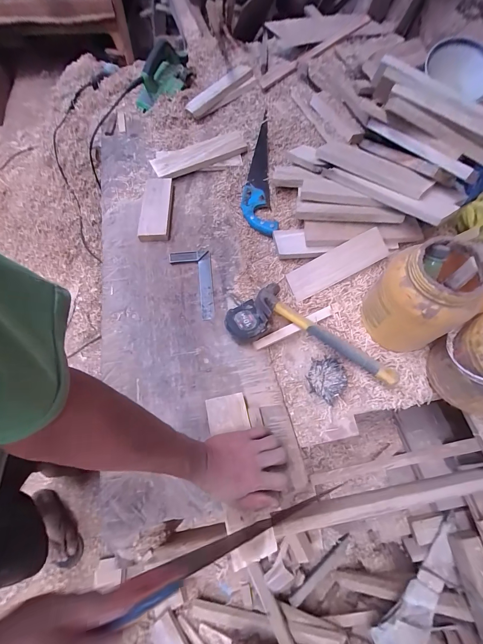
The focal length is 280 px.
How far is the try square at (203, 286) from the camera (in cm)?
64.7
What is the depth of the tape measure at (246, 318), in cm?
59.5
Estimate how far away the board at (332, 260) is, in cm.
63.8
